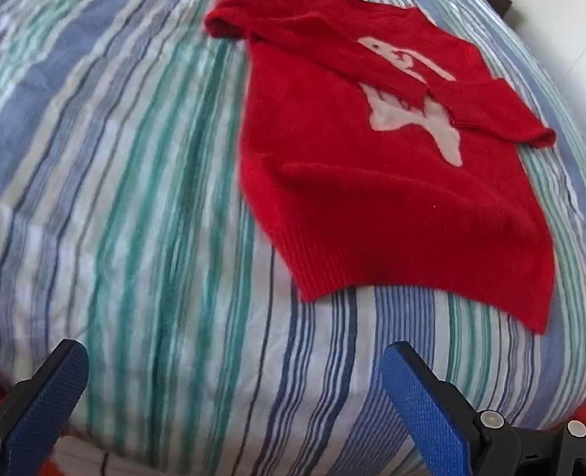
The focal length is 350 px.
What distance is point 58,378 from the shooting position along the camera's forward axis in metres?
0.078

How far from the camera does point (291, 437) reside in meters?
0.215

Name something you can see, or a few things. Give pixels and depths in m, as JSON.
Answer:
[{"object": "striped bed cover", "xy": [65, 148], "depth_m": 0.223}, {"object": "small red sweater", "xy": [387, 183], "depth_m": 0.260}]

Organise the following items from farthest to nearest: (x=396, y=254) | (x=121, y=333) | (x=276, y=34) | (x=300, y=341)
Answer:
1. (x=276, y=34)
2. (x=396, y=254)
3. (x=300, y=341)
4. (x=121, y=333)

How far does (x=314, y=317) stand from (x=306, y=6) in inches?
15.86

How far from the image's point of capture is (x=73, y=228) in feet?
0.659

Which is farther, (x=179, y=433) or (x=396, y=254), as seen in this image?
(x=396, y=254)

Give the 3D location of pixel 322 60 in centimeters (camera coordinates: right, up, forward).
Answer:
(3.6, 18.5, 33.8)

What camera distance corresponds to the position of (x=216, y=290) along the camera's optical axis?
21.3 cm

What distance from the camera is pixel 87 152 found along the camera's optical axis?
22.7 centimetres

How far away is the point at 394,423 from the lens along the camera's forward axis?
22.9 cm

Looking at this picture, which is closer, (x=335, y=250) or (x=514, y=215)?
(x=335, y=250)

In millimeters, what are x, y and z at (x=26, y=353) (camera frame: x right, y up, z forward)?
(-170, -76, 173)

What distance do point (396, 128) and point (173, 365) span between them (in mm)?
282

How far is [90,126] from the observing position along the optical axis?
237mm

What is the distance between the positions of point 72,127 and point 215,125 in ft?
0.386

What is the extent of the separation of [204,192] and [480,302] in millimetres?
239

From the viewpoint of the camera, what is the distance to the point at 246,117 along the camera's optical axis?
280mm
